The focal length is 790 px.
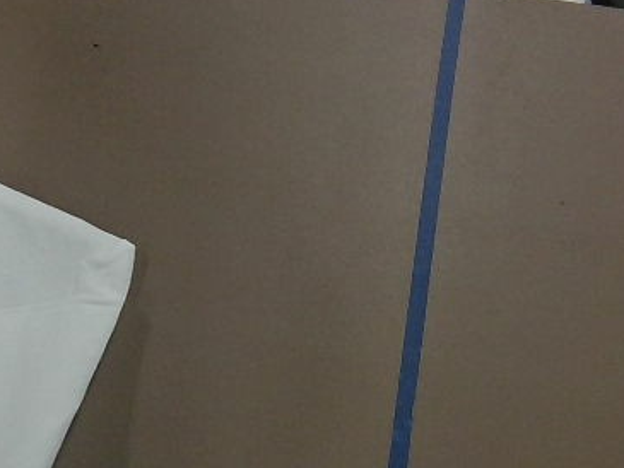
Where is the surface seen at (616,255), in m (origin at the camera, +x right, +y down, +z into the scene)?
(0.172, 0.013, 0.468)

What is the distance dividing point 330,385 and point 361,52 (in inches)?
8.14

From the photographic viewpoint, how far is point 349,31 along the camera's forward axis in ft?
1.644

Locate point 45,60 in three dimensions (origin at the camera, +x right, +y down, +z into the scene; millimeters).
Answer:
(-163, -107, 477)

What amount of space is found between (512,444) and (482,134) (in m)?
0.182

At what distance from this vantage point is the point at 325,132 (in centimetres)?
47.8

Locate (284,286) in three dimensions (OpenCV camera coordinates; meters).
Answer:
(-0.016, 0.029, 0.445)

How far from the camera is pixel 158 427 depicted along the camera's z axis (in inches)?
16.25

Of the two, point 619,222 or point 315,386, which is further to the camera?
point 619,222

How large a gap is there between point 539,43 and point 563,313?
17.1 cm

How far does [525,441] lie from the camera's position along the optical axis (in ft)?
1.406

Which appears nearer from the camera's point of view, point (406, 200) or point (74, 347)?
point (74, 347)

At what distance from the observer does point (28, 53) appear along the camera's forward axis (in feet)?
1.568

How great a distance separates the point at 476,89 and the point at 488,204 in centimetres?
7.4

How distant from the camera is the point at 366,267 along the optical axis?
0.453 metres

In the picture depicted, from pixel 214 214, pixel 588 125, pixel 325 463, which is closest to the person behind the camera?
pixel 325 463

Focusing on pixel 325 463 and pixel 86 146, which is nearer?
pixel 325 463

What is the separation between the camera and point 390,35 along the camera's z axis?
50.3cm

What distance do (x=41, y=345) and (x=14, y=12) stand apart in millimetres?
215

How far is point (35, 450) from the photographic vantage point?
15.50 inches

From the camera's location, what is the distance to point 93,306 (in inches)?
16.70

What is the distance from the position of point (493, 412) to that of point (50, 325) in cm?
24.5

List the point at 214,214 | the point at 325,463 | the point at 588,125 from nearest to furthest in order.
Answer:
the point at 325,463
the point at 214,214
the point at 588,125
